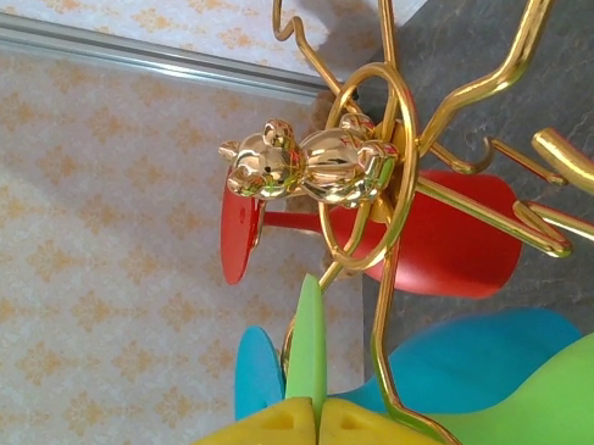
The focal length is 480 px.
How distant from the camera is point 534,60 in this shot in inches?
18.21

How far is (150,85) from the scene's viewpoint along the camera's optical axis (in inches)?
31.15

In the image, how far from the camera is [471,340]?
0.226 meters

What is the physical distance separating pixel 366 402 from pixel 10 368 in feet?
2.018

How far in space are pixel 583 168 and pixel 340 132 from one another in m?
0.091

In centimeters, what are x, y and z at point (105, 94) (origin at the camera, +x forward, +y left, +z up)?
(76.4, 29.7, 19.9)

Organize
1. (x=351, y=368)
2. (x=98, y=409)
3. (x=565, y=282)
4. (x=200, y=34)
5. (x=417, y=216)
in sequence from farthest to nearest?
(x=351, y=368) → (x=200, y=34) → (x=98, y=409) → (x=565, y=282) → (x=417, y=216)

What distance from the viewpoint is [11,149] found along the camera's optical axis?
0.703 metres

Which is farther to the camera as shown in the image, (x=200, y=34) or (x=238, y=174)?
(x=200, y=34)

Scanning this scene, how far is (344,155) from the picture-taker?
0.146 metres

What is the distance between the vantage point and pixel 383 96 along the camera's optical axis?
2.452ft

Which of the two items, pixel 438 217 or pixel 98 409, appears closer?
pixel 438 217

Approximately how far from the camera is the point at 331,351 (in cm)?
81.1

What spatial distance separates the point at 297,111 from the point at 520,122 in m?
0.471

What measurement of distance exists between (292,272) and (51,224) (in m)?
0.372

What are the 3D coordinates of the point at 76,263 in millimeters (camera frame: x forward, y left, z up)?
(703, 319, -61)

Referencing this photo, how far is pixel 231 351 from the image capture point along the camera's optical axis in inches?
29.63

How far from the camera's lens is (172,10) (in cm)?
69.6

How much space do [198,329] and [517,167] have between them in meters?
0.514

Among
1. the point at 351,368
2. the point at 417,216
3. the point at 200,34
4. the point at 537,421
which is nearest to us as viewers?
the point at 537,421

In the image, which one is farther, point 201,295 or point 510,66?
point 201,295

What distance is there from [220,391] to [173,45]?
55.2cm

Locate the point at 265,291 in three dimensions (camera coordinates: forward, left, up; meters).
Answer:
(0.791, 0.052, -0.116)
